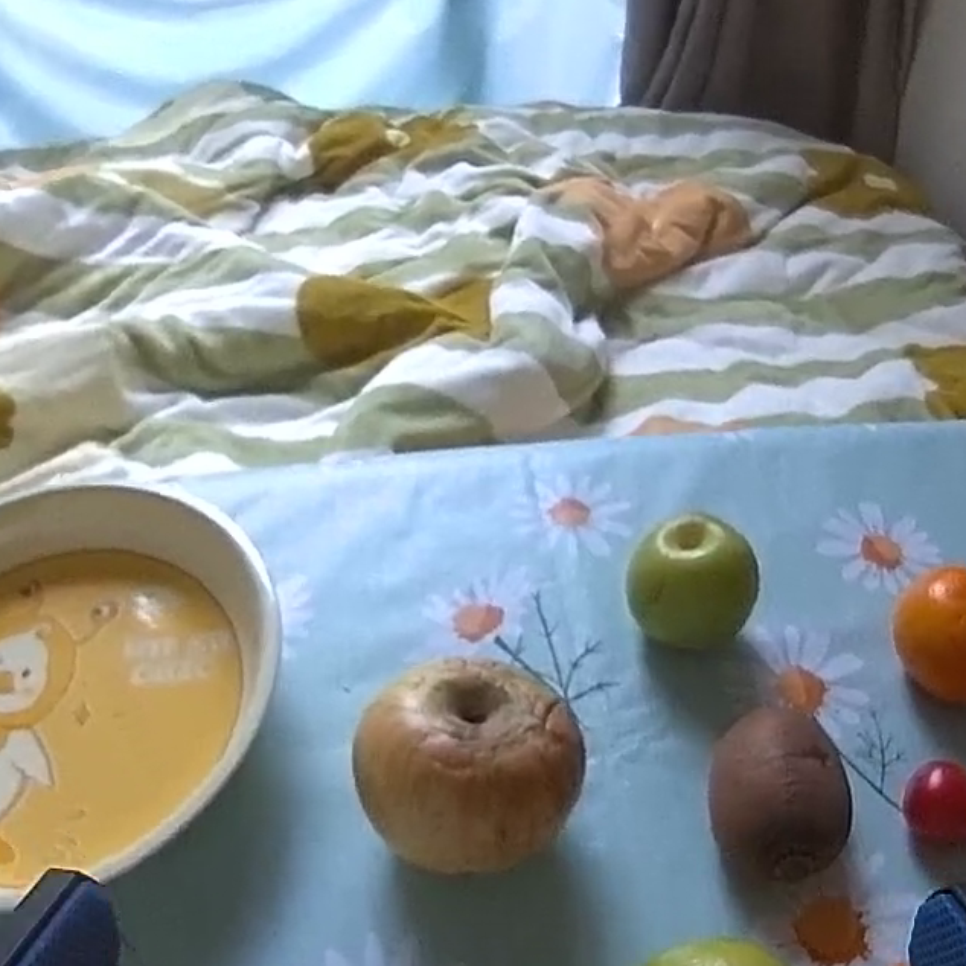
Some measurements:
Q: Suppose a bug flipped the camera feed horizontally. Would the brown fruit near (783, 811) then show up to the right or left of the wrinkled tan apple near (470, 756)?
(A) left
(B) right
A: (A)
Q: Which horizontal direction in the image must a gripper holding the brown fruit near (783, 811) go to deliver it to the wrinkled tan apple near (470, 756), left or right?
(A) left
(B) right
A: (A)
